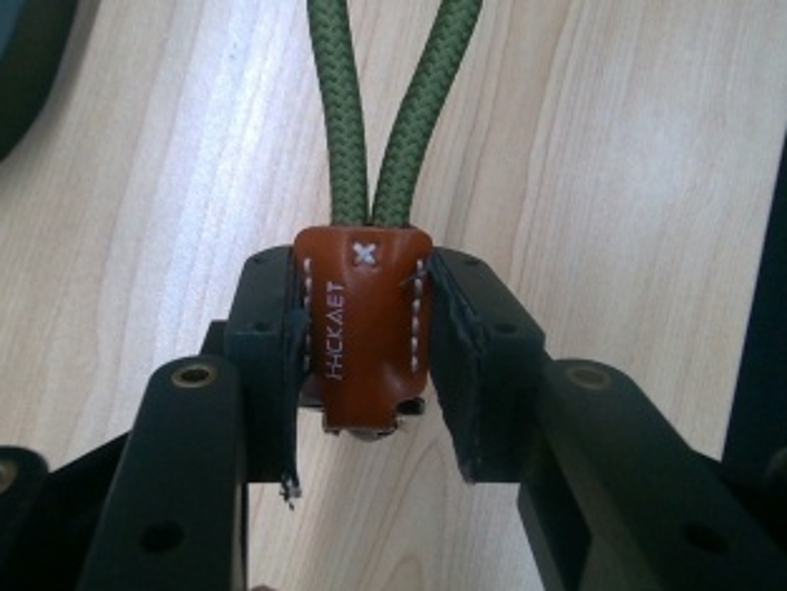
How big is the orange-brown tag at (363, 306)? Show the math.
Physical size: about 3.6 cm
Edge pixels: (363, 227), (363, 431)
Size in pixels = 431 - 227 = 204 px
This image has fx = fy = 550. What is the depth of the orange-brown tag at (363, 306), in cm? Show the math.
Depth = focal length * physical size / size in pixels = 550 * 3.6 / 204 = 9.7 cm
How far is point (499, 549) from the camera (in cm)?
19.4
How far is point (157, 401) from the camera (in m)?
0.071
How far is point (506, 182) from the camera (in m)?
0.201
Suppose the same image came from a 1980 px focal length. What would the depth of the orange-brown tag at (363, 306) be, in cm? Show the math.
Depth = focal length * physical size / size in pixels = 1980 * 3.6 / 204 = 34.9 cm
